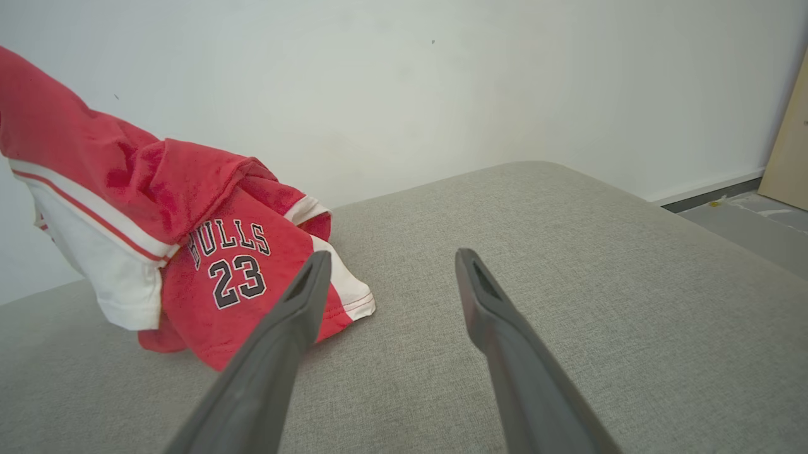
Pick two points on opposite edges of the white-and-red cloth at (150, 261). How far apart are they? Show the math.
Real size ≈ 13.7 cm
Opposite edges: (122, 326), (201, 146)
Size in pixels = √((201 − 122)² + (326 − 146)²) = 197 px
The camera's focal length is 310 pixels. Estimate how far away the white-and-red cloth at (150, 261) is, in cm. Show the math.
Depth = focal length × real size / size in pixels = 310 × 13.7 / 197 = 21.6 cm
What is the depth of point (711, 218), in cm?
77.0
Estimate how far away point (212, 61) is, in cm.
51.8
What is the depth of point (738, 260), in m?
0.227
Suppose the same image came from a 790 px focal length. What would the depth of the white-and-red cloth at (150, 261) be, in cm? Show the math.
Depth = focal length × real size / size in pixels = 790 × 13.7 / 197 = 54.9 cm
